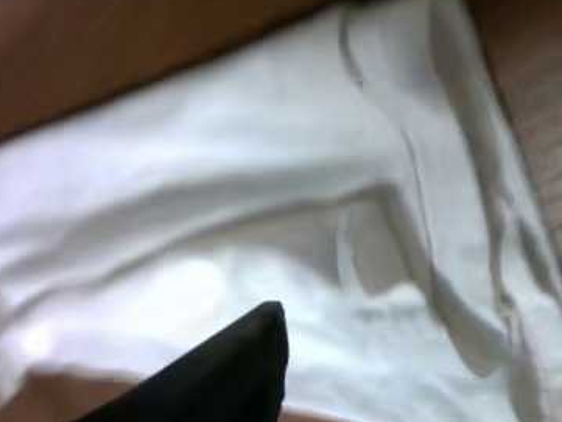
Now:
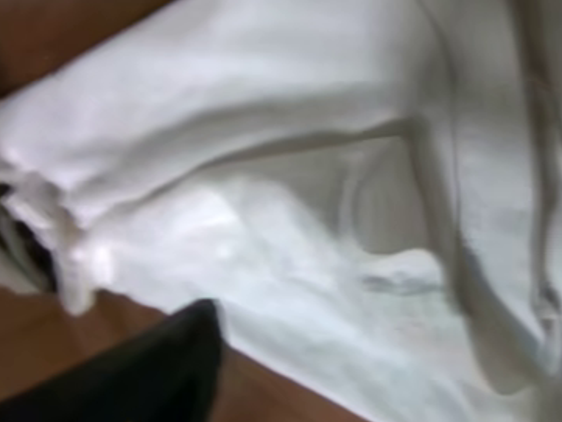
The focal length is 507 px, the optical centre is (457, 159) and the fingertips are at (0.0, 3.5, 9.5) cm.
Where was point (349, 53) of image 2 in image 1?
[319, 139]
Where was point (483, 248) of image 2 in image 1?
[451, 274]
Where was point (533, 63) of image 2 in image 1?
[473, 142]
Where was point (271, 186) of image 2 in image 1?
[268, 252]
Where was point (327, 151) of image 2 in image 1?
[310, 217]
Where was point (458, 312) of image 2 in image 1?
[440, 324]
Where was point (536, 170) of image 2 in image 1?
[485, 215]
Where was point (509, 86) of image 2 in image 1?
[458, 158]
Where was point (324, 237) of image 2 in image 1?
[323, 286]
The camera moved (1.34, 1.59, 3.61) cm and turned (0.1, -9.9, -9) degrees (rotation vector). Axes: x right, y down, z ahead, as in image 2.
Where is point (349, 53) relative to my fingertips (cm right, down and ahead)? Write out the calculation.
In image 1: (319, 139)
Lens distortion: small
Without the rotation = (319, 139) rotated by (-0.1, 9.9, 9) degrees = (414, 127)
Parallax in y = 127 - 53 = 74 px
Pixels from centre = 127 - 159 = -32 px
Depth = (focal length * move down - pixels from centre * move ahead) / parallax = (507 * 1.59 - (-32) * 3.61) / 74 = (806.13 - (-115.52)) / 74 = 921.65 / 74 = 12.5 cm
Right of the camera = (x - centre x) * depth / focal length = (349 - 457) * 12.5 / 507 = -2.7 cm
Down from the camera = (y - centre y) * depth / focal length = (53 - 159) * 12.5 / 507 = -2.6 cm
Offset = (right, down, depth) - fingertips = (-2.7, -2.6, 12.5) - (0.0, 3.5, 9.5) = (-2.7, -6.1, 3.0) cm
Would the fingertips close on that exact spot? no
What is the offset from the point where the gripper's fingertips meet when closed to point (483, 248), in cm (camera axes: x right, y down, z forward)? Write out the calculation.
In image 1: (451, 274)
Lens distortion: small
Without the rotation = (451, 274) rotated by (-0.1, 9.9, 9) degrees = (521, 281)
Parallax in x = 521 - 483 = 38 px
Pixels from centre = 521 - 457 = 64 px
Depth = (focal length * move right - pixels from centre * move ahead) / parallax = (507 * 1.34 - 64 * 3.61) / 38 = (679.38 - 231.04) / 38 = 448.34 / 38 = 11.8 cm
Right of the camera = (x - centre x) * depth / focal length = (483 - 457) * 11.8 / 507 = 0.6 cm
Down from the camera = (y - centre y) * depth / focal length = (248 - 159) * 11.8 / 507 = 2.1 cm
Offset = (right, down, depth) - fingertips = (0.6, 2.1, 11.8) - (0.0, 3.5, 9.5) = (0.6, -1.4, 2.3) cm
Would the fingertips close on that exact spot? no
